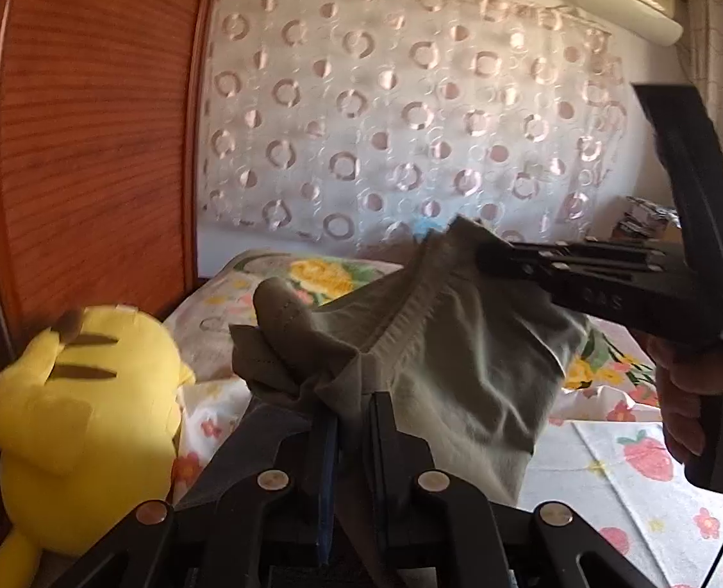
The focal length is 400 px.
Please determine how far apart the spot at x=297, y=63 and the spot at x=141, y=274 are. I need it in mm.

1389

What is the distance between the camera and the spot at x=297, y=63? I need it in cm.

167.7

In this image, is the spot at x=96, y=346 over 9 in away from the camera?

yes

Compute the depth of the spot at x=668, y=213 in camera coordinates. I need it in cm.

158.3

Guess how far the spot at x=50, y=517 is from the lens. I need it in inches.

9.7

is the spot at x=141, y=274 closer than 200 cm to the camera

yes

